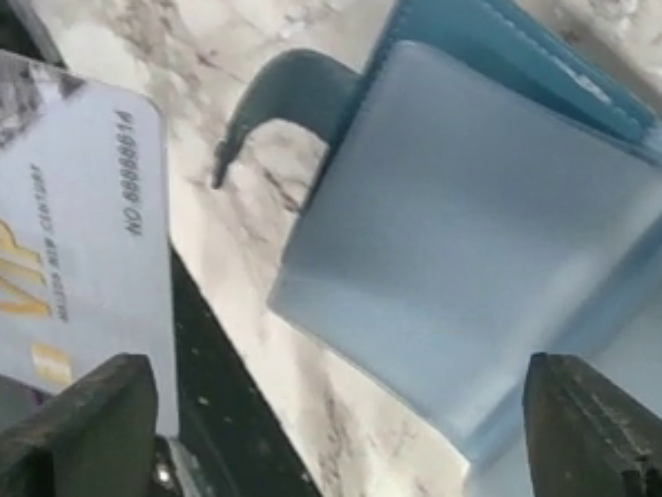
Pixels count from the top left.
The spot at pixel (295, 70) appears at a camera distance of 22.6 centimetres.
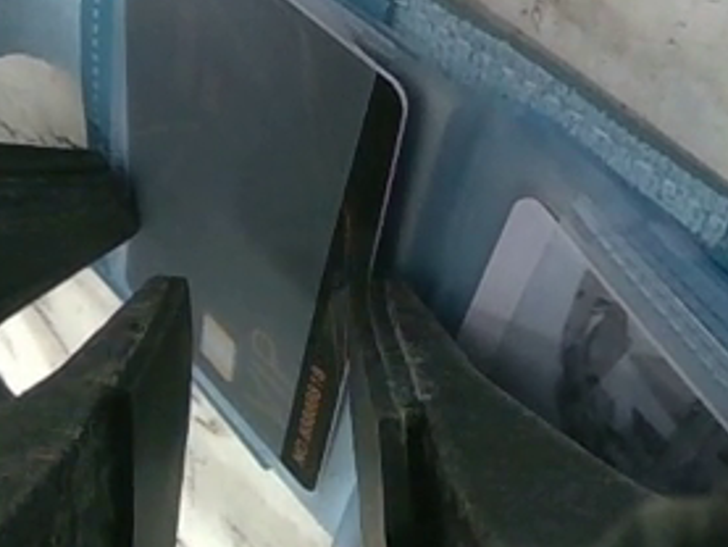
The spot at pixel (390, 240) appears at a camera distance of 14.5 centimetres.
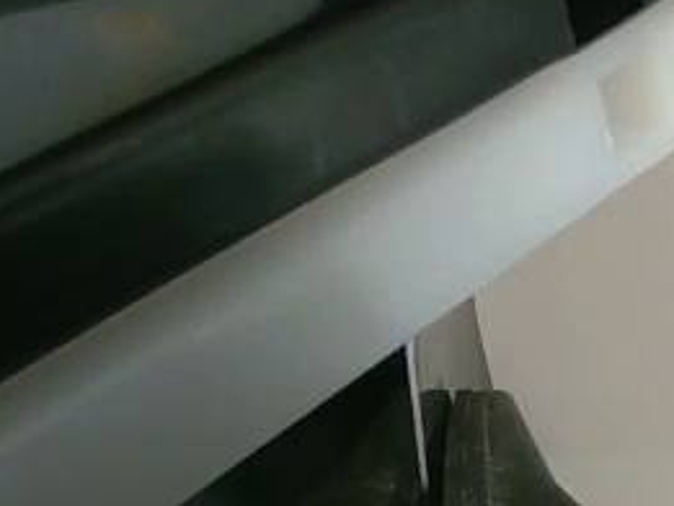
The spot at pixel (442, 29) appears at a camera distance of 9.9 centimetres.
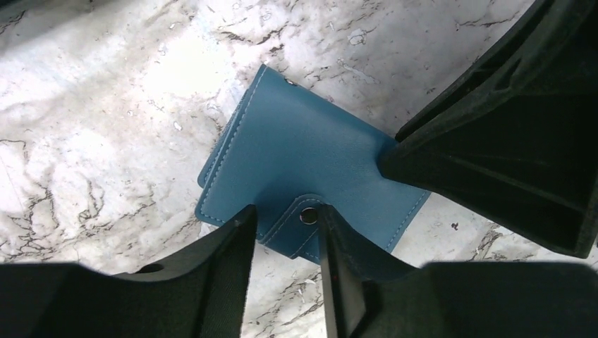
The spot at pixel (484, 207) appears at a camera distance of 11.9 centimetres.
